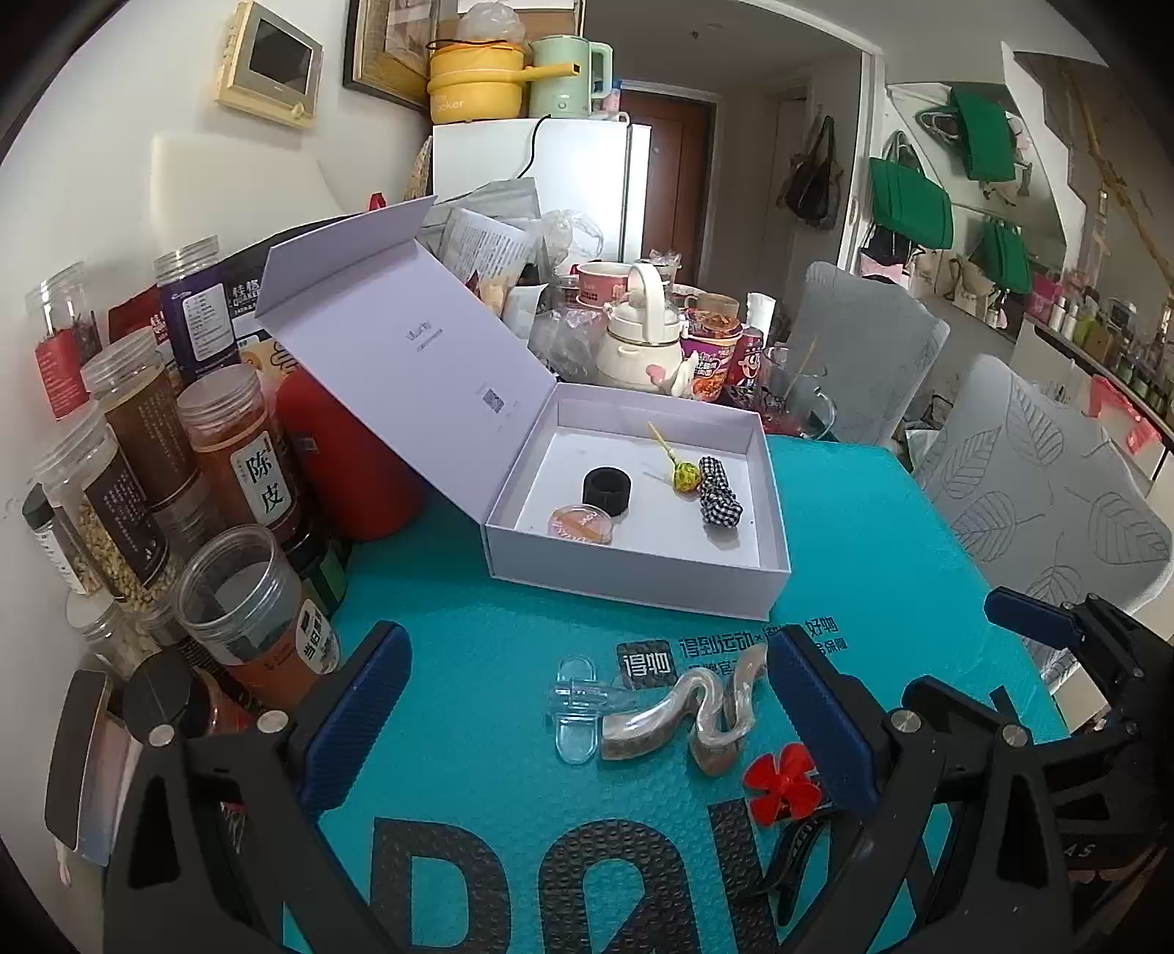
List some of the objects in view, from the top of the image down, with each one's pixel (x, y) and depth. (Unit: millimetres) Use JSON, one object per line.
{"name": "white cardboard box", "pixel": [373, 315], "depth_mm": 306}
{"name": "gray chair", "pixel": [876, 344], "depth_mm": 724}
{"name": "white kettle", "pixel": [640, 349], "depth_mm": 455}
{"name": "clear plastic jar", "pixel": [245, 459], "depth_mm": 216}
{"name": "yellow lollipop", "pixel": [687, 476], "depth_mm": 416}
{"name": "black ring", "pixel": [607, 489], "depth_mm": 413}
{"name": "checkered fabric item", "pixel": [719, 506], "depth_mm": 376}
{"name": "round clear plastic container", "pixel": [241, 597], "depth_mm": 233}
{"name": "clear blue plastic object", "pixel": [576, 701], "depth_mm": 254}
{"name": "silver curved object", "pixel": [725, 716], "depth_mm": 236}
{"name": "red flower", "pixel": [786, 784], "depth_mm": 206}

